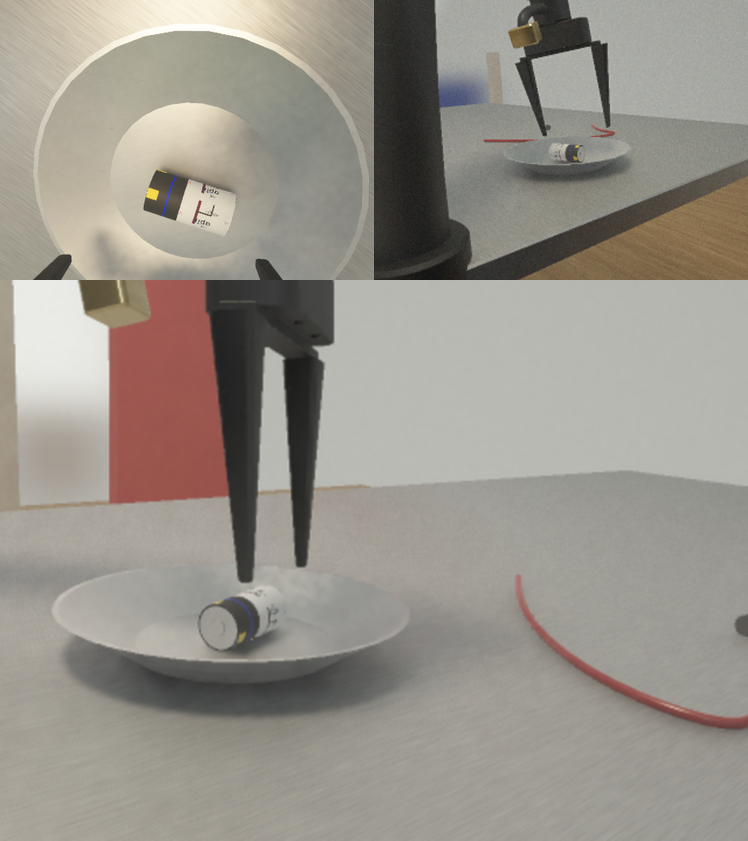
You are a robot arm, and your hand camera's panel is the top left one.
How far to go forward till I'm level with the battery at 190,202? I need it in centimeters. 1.3 cm
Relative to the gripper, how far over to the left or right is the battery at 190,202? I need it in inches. 0.6 in to the right
